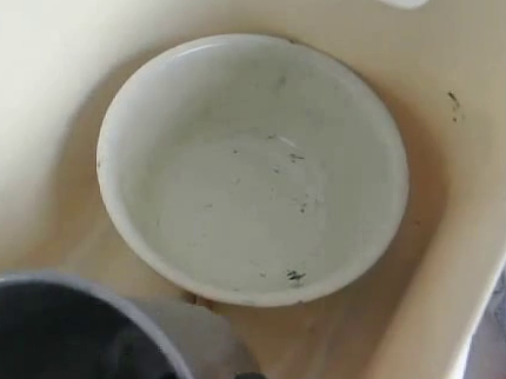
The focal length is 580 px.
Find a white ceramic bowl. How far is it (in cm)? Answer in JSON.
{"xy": [253, 166], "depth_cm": 29.1}
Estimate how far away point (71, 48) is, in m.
0.24
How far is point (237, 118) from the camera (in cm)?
28.7
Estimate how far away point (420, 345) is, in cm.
15.0
